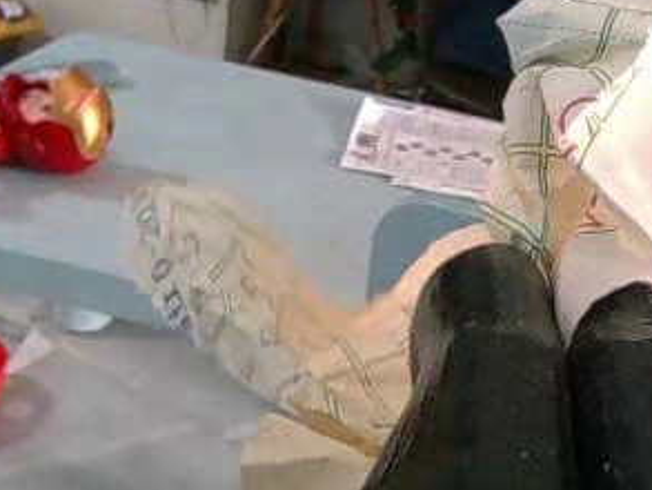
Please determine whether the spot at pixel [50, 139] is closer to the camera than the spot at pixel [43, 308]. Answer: Yes
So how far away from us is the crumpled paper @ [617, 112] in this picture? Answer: Around 10.1 centimetres
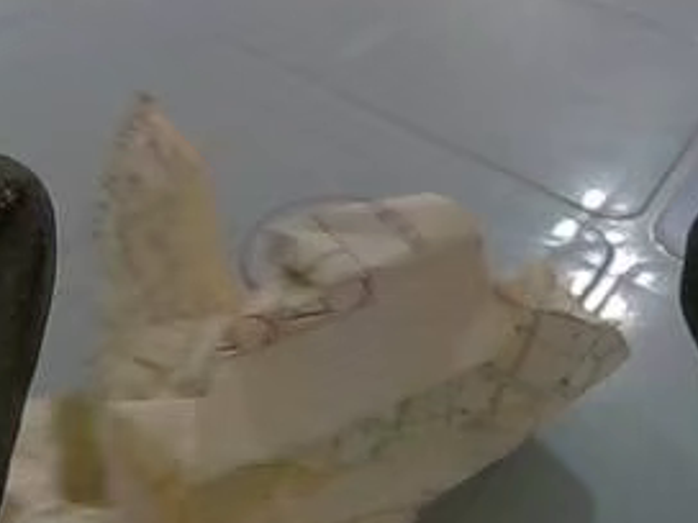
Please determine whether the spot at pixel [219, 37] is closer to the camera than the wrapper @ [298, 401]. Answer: No
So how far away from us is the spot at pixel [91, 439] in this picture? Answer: Around 17.7 centimetres
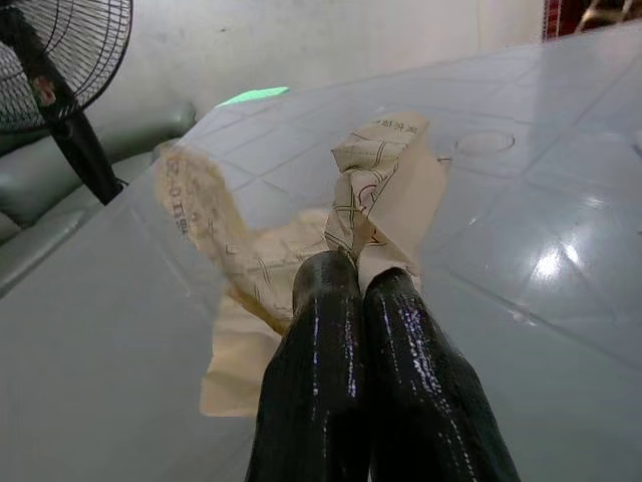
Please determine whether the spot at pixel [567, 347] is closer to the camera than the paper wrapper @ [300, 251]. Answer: No
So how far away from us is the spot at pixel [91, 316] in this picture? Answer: Around 26.2 centimetres
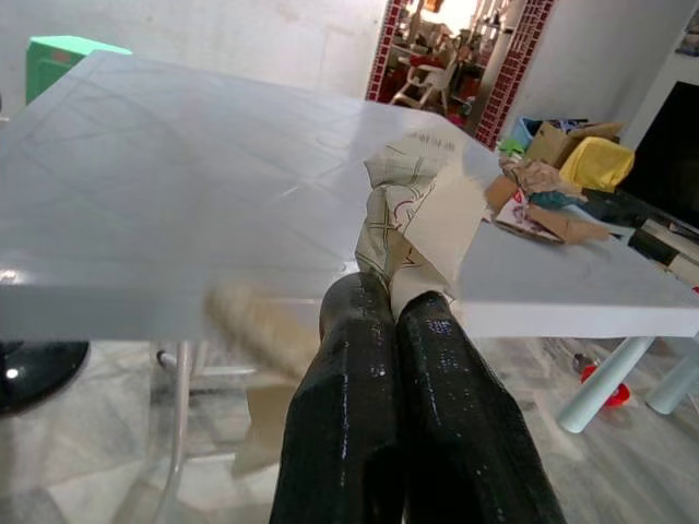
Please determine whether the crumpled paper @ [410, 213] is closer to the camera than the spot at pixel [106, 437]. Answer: Yes
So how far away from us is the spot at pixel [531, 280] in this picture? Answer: Around 43.8 centimetres
